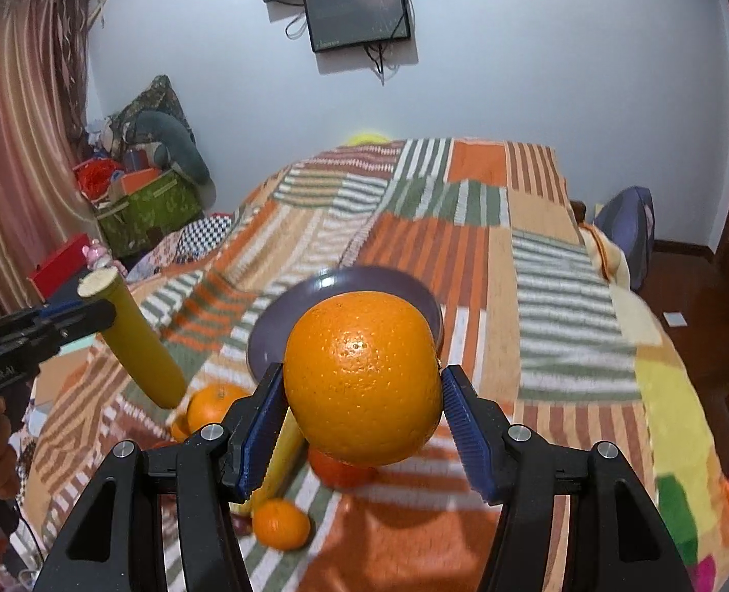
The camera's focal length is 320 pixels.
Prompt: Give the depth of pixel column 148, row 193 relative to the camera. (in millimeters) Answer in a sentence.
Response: Looking through the camera, pixel column 148, row 193 is about 1180 mm away.

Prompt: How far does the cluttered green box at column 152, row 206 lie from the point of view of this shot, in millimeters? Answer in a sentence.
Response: Measured from the camera, the cluttered green box at column 152, row 206 is 1212 mm away.

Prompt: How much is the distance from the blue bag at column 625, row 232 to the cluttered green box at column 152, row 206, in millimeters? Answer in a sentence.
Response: In the real scene, the blue bag at column 625, row 232 and the cluttered green box at column 152, row 206 are separated by 2091 mm, point to point.

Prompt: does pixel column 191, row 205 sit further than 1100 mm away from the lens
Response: yes

